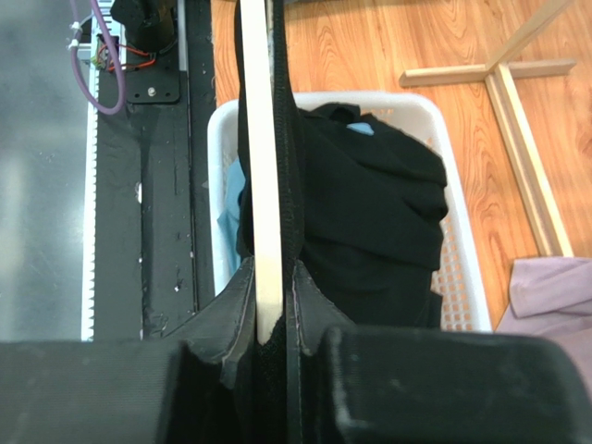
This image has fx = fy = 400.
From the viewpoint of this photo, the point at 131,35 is 48.2 cm away.
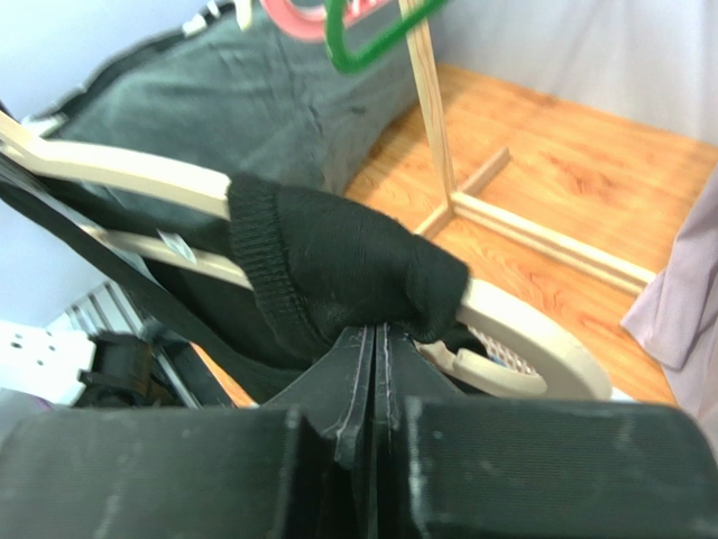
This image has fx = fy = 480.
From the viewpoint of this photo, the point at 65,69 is 62.9 cm away.
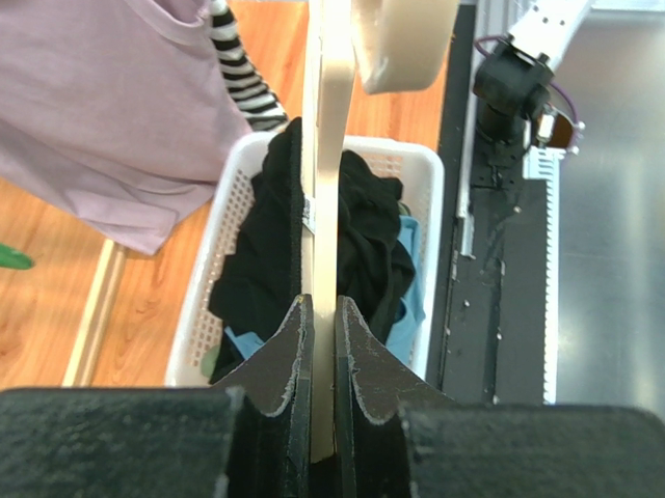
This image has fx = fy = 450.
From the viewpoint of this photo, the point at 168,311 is 60.7 cm away.
